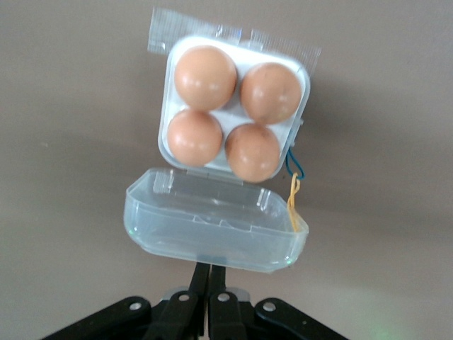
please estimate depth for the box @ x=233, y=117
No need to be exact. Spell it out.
Two hundred nine millimetres
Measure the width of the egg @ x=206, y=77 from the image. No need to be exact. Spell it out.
Forty-one millimetres
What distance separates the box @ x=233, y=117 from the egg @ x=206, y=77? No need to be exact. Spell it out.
Forty millimetres
